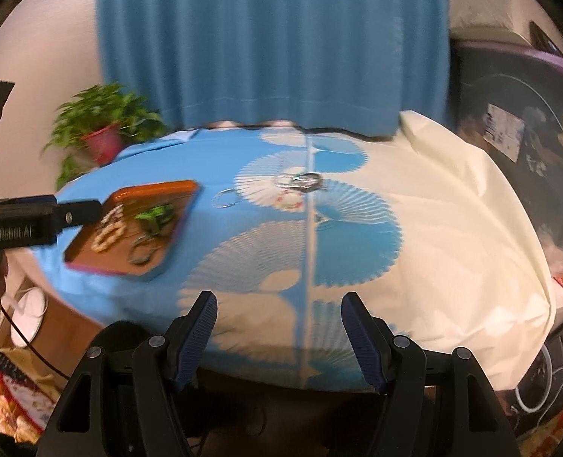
Camera-wise, the spot at 298,200 or the spot at 450,153, which is closer?
=> the spot at 298,200
What depth would a depth sensor at the camera report for the spot at 179,389? Round it. Write numbers in words.
=> six centimetres
Locate the tray with one point. It may not be in the frame, in which case answer "missing".
=> 172,186
